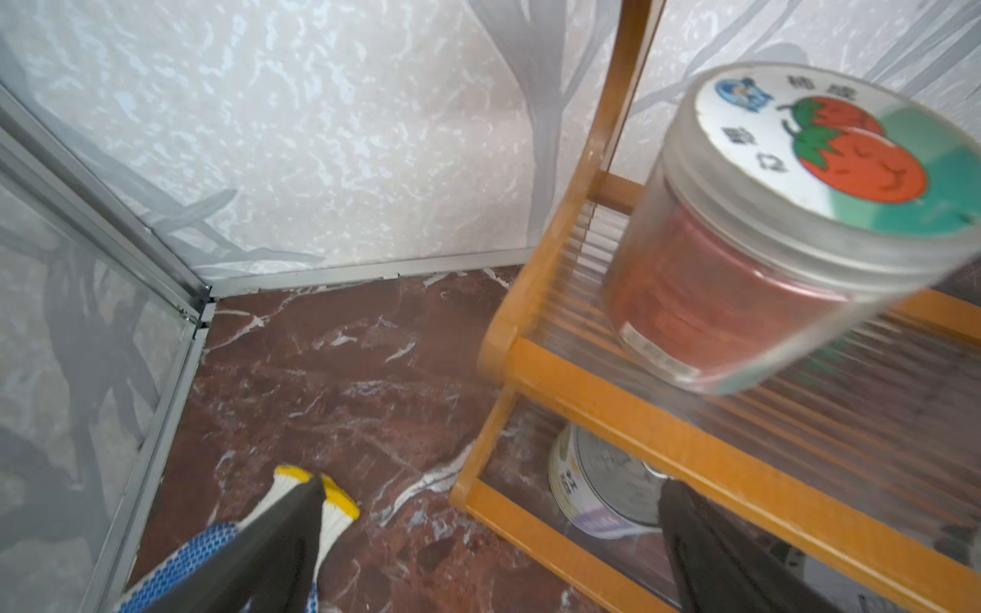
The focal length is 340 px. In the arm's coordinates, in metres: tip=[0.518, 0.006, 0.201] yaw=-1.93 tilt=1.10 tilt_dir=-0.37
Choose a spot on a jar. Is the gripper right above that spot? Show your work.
Jar: at (809, 209)
Going straight down, the gripper lands at: (484, 543)
Error right in the picture: about 0.071 m
Error up in the picture: about 0.045 m
Picture right, in the arm's axes = (cos(yaw), sin(yaw)) = (cos(-1.93), sin(-1.93)) = (-0.352, -0.936)
Picture up, in the arm's axes = (-sin(yaw), cos(yaw)) = (0.936, -0.352)
Move = error right * picture right + error up * picture up = 0.071 * (-0.352, -0.936) + 0.045 * (0.936, -0.352) = (0.017, -0.082) m
Target = tip + move = (0.518, 0.006) + (0.017, -0.082) = (0.535, -0.076) m
Distance to move = sqrt(0.017^2 + (-0.082)^2) = 0.084 m
Lined up (within 0.02 m)? 0.084 >= 0.02, so no
